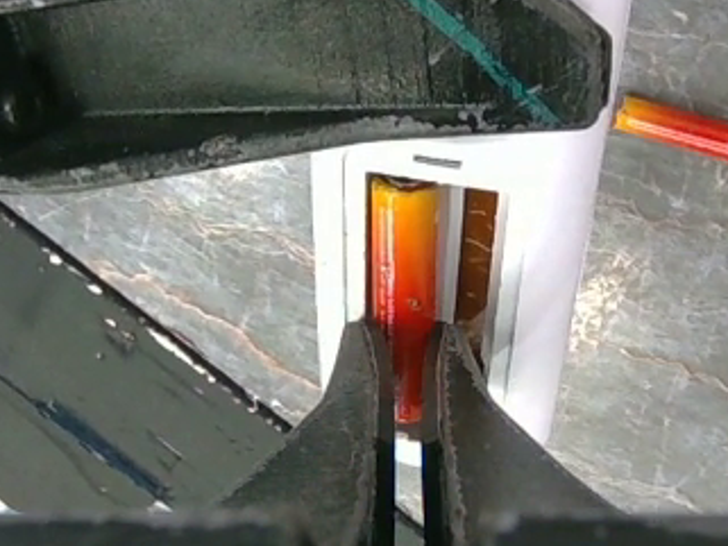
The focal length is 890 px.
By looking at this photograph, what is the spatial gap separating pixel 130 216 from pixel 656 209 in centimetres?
18.4

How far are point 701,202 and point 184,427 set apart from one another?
8.22 inches

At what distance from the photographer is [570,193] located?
12.4cm

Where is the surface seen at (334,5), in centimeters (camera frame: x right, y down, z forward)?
(-0.3, -3.2, 10.4)

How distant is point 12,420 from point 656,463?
253mm

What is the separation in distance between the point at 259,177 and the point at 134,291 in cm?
7.0

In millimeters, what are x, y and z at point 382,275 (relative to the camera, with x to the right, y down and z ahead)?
(3, 0, 140)

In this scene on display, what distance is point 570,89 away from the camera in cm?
10.4

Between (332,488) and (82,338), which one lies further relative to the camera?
(82,338)

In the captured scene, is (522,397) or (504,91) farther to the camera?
(522,397)

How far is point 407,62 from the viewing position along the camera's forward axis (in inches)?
4.20

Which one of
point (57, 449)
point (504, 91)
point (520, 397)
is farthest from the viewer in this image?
point (57, 449)

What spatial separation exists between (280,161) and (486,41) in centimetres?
20.5

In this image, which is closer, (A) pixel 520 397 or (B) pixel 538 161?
(B) pixel 538 161

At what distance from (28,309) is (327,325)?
23.5 cm

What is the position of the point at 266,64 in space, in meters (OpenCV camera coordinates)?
(-0.012, -0.026, 0.111)

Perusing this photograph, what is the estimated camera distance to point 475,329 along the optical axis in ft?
0.463

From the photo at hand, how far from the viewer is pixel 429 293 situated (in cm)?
14.1

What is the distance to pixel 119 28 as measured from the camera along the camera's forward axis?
4.42 inches

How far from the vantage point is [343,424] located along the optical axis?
0.329 ft

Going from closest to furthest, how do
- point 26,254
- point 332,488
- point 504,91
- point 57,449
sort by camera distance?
point 332,488 → point 504,91 → point 26,254 → point 57,449

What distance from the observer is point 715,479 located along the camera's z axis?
0.972 ft

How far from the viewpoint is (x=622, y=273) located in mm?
281
